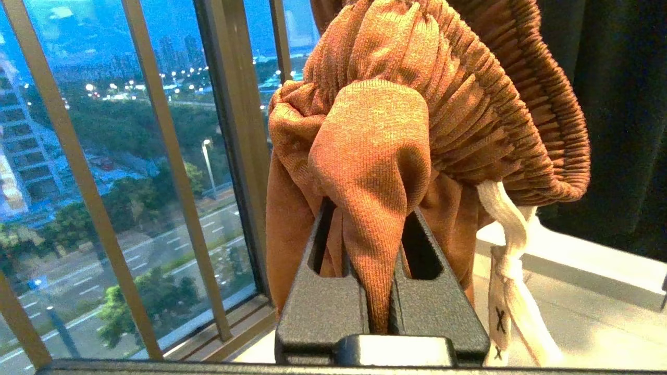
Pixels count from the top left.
Q: Can you see whether point (43, 166) or point (238, 87) is farther from the camera?
A: point (238, 87)
Q: how about point (114, 73), is it farther than 20 centimetres from the camera
Yes or no?
A: yes
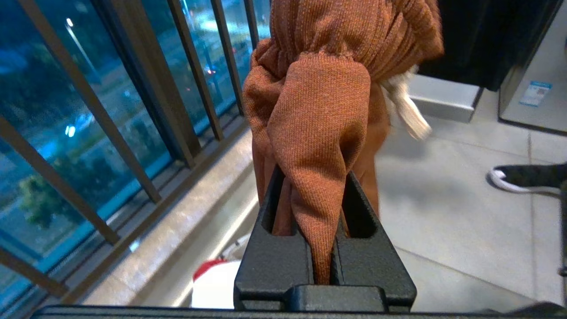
Q: Can you see whether point (139, 189) or point (100, 187) is farther from the camera?
A: point (139, 189)
Q: how about point (25, 59), is it farther than 76 centimetres from the camera
Yes or no?
A: no
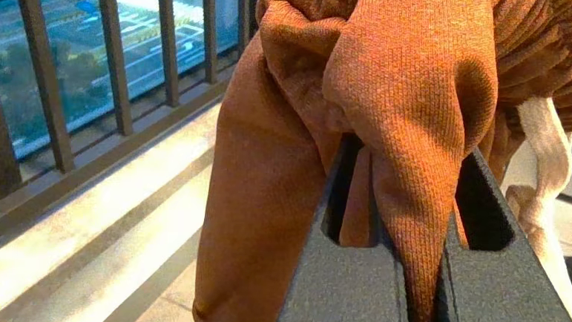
Q: Can you see whether point (207, 47) or point (83, 102) is farther from the camera?
A: point (207, 47)
Q: how about point (108, 313), is it farther than 40 centimetres from the camera
Yes or no?
A: yes
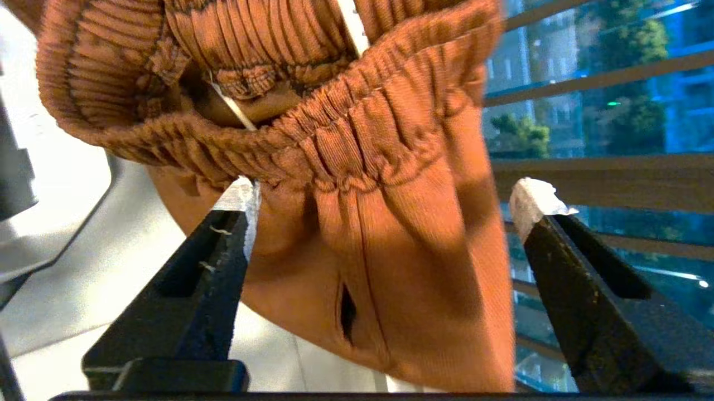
Q: Can you see whether point (49, 227) or point (538, 173) is farther from the camera?
A: point (538, 173)
Q: how about point (56, 259), is it farther than 100 centimetres from the camera
Yes or no?
A: no
